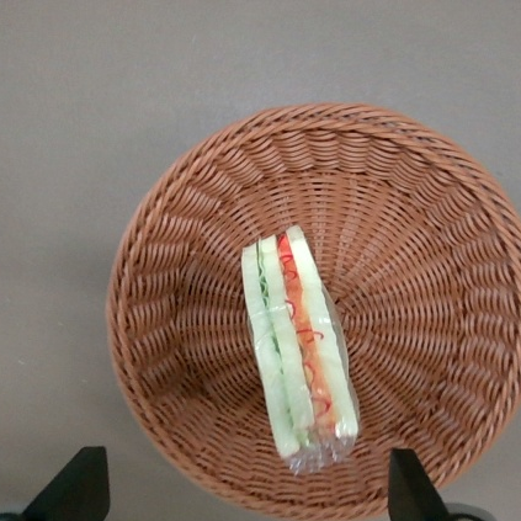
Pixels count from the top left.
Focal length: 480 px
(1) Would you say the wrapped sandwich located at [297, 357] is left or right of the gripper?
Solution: right
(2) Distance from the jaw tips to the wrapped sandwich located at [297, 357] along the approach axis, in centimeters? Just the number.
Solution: 11.8
